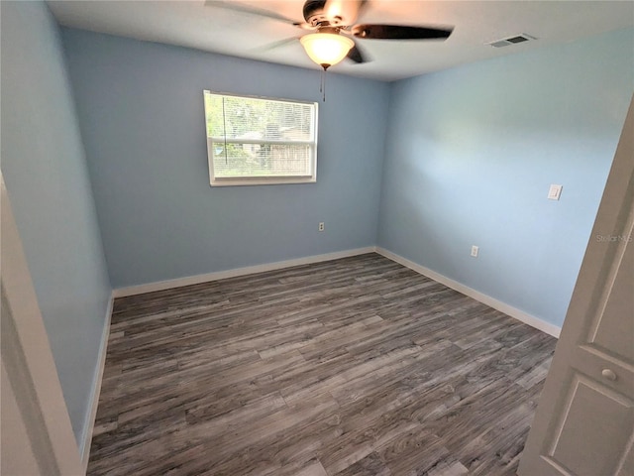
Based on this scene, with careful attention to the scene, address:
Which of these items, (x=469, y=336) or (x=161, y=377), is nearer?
(x=161, y=377)

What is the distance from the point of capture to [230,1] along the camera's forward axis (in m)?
1.73

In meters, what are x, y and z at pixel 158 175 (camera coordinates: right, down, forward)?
(-1.54, -0.61, 2.92)

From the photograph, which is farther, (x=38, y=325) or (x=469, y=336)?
(x=469, y=336)

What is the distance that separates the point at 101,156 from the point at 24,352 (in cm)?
255

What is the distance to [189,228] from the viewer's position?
3.19 metres

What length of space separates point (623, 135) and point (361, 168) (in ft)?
10.3

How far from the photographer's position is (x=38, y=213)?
129 cm

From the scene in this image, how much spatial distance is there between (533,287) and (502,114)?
1.61 m

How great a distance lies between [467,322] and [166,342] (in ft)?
8.56

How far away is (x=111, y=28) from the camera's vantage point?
2.32 meters

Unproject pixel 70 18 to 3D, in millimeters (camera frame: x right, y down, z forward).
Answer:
(-1757, -1566, 2143)

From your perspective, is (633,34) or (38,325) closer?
(38,325)

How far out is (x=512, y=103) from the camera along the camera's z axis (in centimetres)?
270

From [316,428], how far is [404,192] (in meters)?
3.04

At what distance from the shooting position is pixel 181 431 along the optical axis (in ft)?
5.44

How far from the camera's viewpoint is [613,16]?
1839mm

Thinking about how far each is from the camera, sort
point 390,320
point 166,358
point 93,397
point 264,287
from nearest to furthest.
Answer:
1. point 93,397
2. point 166,358
3. point 390,320
4. point 264,287

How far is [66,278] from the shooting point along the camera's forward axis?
156cm

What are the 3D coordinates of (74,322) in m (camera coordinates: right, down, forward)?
(-1.29, 0.45, 1.60)

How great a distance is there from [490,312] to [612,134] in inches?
68.3

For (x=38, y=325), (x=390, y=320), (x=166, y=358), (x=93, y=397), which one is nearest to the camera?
(x=38, y=325)

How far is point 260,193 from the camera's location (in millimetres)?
3471
